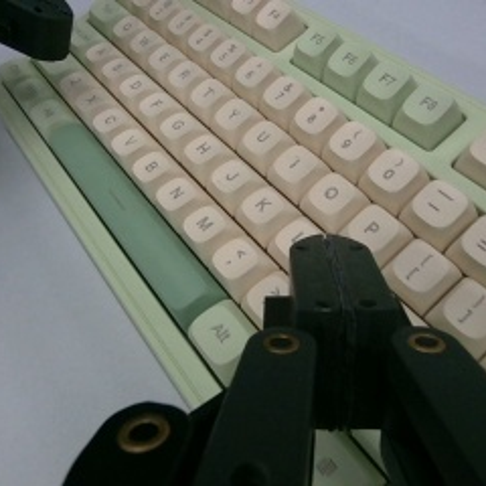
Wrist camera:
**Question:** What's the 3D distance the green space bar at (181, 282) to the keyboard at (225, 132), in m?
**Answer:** ~0.064 meters

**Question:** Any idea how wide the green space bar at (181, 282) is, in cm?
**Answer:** ~1.7 centimeters

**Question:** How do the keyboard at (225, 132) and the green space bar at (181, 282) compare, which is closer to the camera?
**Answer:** the green space bar

